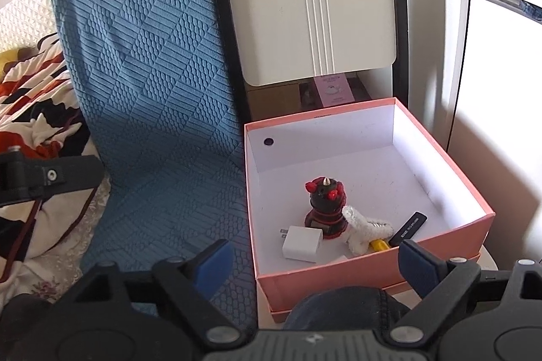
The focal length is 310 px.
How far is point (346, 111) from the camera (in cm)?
58.5
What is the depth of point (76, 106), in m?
0.571
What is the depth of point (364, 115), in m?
0.594
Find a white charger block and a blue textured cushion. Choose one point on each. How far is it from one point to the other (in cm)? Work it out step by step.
White charger block: at (302, 241), depth ≈ 45.4 cm
Blue textured cushion: at (136, 14), depth ≈ 44.0 cm
Difference across the image ≈ 49.0 cm
Depth difference = 45.4 - 44.0 = 1.4 cm
Straight-line distance = sqrt(difference across the image^2 + depth difference^2) = sqrt(49.0^2 + 1.4^2) = 49.0 cm
